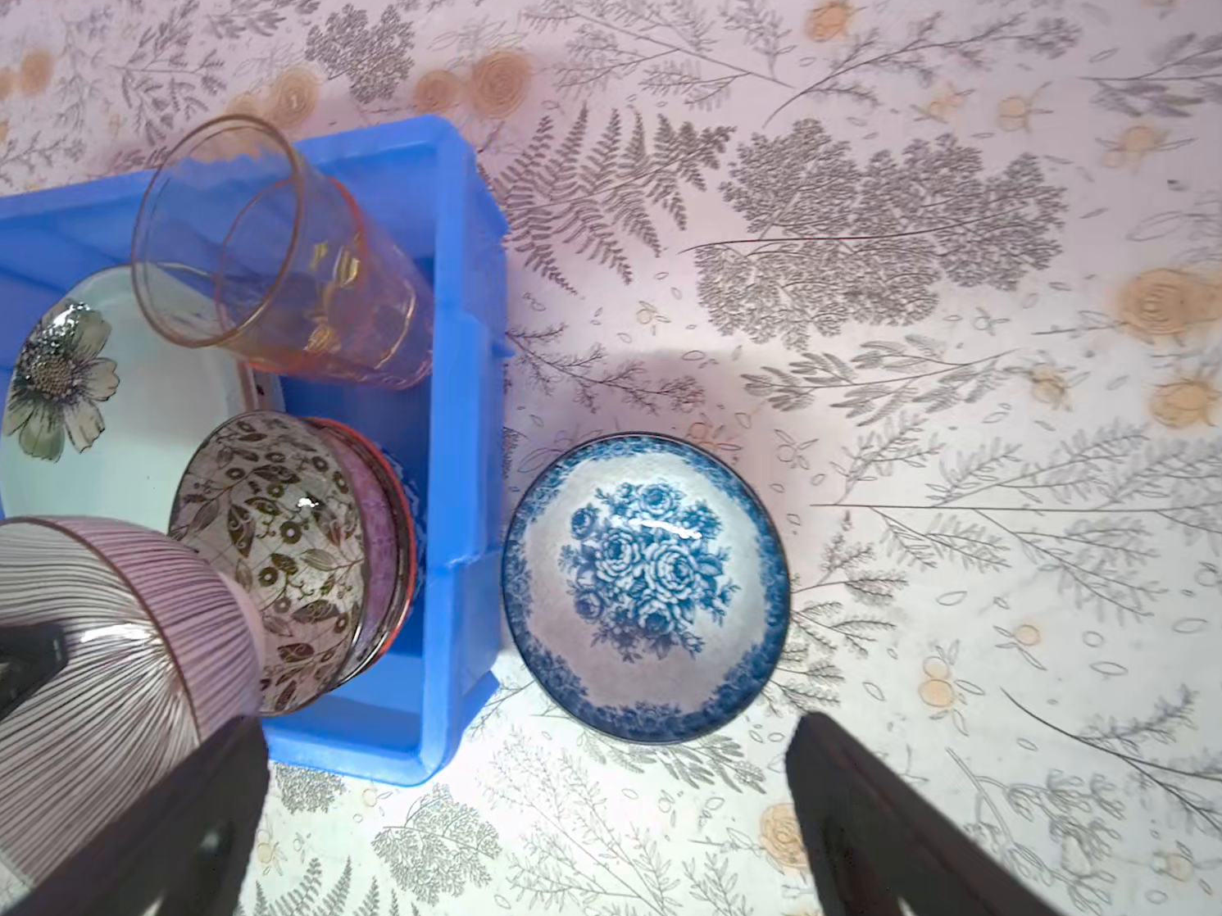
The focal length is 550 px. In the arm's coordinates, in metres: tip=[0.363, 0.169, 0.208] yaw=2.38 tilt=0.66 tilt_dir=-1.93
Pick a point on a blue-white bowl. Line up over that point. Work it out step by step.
Blue-white bowl: at (644, 552)
Where the gripper would land: (633, 597)
Gap right in the image ≈ 0.005 m
Gap up in the image ≈ 0.020 m
Image right, in the arm's axes = (cos(yaw), sin(yaw)) = (cos(2.38), sin(2.38)) = (-0.724, 0.690)
Image up, in the arm's axes = (-sin(yaw), cos(yaw)) = (-0.690, -0.724)
Move = gap right × image right + gap up × image up = 0.005 × (-0.724, 0.690) + 0.020 × (-0.690, -0.724) = (-0.017, -0.011) m
New position = tip + move = (0.363, 0.169) + (-0.017, -0.011) = (0.346, 0.158) m
Distance to move = √((-0.017)² + (-0.011)²) = 0.02025 m
Already lined up (within 0.02 m)? 0.02025 ≥ 0.02, so no
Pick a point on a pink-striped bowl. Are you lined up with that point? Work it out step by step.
Pink-striped bowl: at (163, 614)
Where the gripper would land: (633, 597)
Gap right in the image ≈ -0.121 m
Gap up in the image ≈ 0.012 m (measured in the arm's xy plane; from this camera angle, the point appears below the landing spot)
Image right, in the arm's axes = (cos(yaw), sin(yaw)) = (cos(2.38), sin(2.38)) = (-0.724, 0.690)
Image up, in the arm's axes = (-sin(yaw), cos(yaw)) = (-0.690, -0.724)
Move = gap right × image right + gap up × image up = -0.121 × (-0.724, 0.690) + 0.012 × (-0.690, -0.724) = (0.079, -0.092) m
New position = tip + move = (0.363, 0.169) + (0.079, -0.092) = (0.442, 0.077) m
Distance to move = √(0.079² + (-0.092)²) = 0.121 m
Lined up (within 0.02 m)? 0.121 ≥ 0.02, so no
